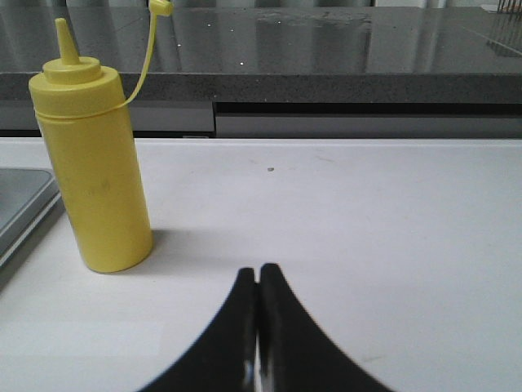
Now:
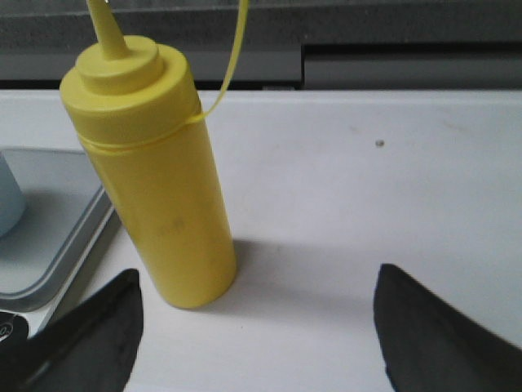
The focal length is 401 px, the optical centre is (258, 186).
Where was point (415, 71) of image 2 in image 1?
[298, 125]
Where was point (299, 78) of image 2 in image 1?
[212, 130]
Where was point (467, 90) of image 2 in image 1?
[336, 139]
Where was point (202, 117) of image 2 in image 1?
[125, 104]
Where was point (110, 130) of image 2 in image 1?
[62, 104]
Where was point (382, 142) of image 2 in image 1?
[272, 168]
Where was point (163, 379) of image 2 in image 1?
[85, 317]
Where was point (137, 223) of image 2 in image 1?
[74, 181]
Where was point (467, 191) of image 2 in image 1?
[328, 196]
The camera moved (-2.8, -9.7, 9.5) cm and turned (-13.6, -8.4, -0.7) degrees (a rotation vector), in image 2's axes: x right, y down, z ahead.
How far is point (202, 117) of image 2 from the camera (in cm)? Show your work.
Same point in image 1: (125, 104)
Lens distortion: small
Corrected for the turn = (125, 104) rotated by (13.6, 8.4, 0.7) degrees = (182, 2)
Shift in y = 2 − 117 = -115 px
Pixels from centre = 2 − 186 = -184 px
Depth = (focal length × move down − pixels from centre × move ahead) / shift = (401 × (-9.7) − (-184) × 9.5) / (-115) = (-3889.7 − (-1748)) / (-115) = -2141.7 / (-115) = 18.6 cm
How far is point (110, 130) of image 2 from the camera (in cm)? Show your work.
Same point in image 1: (62, 104)
Lens distortion: small
Corrected for the turn = (62, 104) rotated by (13.6, 8.4, 0.7) degrees = (120, 4)
Shift in y = 4 − 130 = -126 px
Pixels from centre = 4 − 186 = -182 px
Depth = (focal length × move down − pixels from centre × move ahead) / shift = (401 × (-9.7) − (-182) × 9.5) / (-126) = (-3889.7 − (-1729)) / (-126) = -2160.7 / (-126) = 17.1 cm
